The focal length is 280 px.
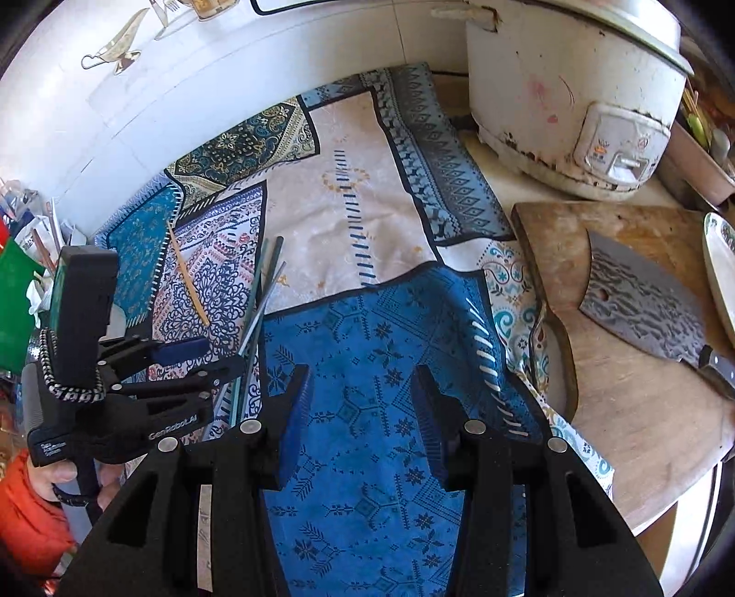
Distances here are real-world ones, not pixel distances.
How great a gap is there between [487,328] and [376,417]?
0.10m

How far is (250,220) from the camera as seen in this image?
0.31 m

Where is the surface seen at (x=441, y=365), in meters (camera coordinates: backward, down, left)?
(-0.197, 0.045, -0.060)

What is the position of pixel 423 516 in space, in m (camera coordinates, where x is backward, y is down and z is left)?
(-0.154, 0.150, -0.045)

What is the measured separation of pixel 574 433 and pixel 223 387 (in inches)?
10.83

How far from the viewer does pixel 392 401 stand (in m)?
0.20

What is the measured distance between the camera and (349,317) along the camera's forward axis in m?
0.23

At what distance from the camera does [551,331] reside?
17.9 cm

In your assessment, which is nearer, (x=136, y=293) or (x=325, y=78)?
(x=325, y=78)

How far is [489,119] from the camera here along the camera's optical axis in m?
0.22

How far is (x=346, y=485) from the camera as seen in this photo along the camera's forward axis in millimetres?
176

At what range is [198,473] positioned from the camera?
0.06 meters

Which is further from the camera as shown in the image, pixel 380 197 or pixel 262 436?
pixel 380 197

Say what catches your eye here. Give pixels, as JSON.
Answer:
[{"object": "wooden cutting board", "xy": [634, 391]}, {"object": "plate", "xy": [721, 266]}, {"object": "worn white rice cooker", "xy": [564, 91]}, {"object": "cleaver", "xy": [643, 307]}]

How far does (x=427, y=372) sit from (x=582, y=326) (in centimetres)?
14.5

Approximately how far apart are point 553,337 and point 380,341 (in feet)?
0.45

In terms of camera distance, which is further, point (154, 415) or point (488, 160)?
point (488, 160)

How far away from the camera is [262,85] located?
28.0 centimetres
